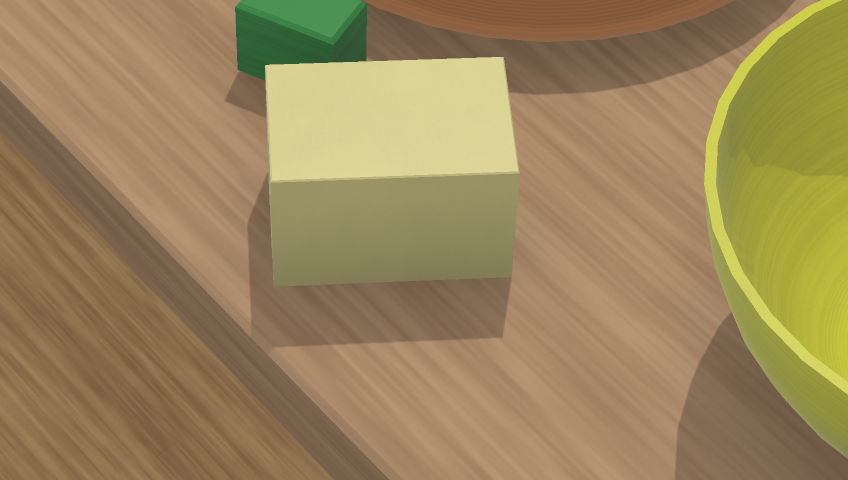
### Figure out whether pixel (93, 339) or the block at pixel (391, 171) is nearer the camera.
the block at pixel (391, 171)

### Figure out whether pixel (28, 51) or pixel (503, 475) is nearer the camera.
pixel (503, 475)

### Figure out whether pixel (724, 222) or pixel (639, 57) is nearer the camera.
pixel (724, 222)

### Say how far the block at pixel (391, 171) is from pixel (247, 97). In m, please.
0.094 m

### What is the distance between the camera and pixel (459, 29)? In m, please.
0.767 m

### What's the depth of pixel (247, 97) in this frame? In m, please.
0.767 m

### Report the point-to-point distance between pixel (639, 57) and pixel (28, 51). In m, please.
0.187 m

